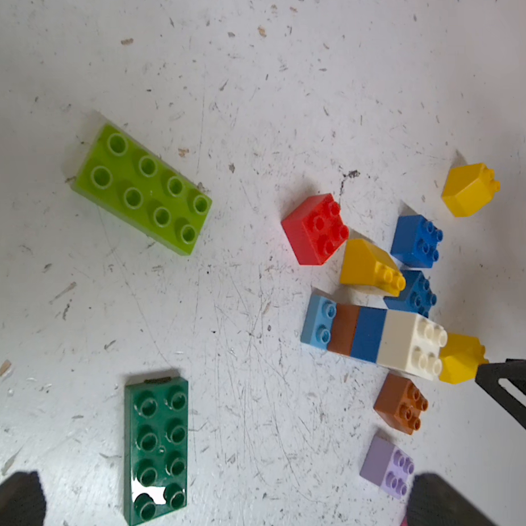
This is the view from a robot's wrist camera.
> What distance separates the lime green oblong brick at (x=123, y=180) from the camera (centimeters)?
18
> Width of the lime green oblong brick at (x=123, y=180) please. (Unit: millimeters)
33
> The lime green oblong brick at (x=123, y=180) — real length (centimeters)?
6
